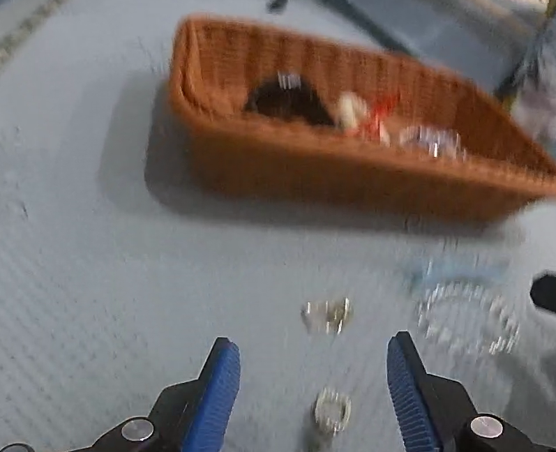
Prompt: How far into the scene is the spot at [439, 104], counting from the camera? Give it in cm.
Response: It's about 39.2 cm away.

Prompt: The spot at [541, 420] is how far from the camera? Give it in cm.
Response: Looks like 17.5 cm.

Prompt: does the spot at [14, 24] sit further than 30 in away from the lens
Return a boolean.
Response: False

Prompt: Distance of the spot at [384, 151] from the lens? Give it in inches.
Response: Its depth is about 8.3 in.

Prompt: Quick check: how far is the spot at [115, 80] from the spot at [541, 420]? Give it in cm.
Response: Roughly 39.0 cm in a straight line.

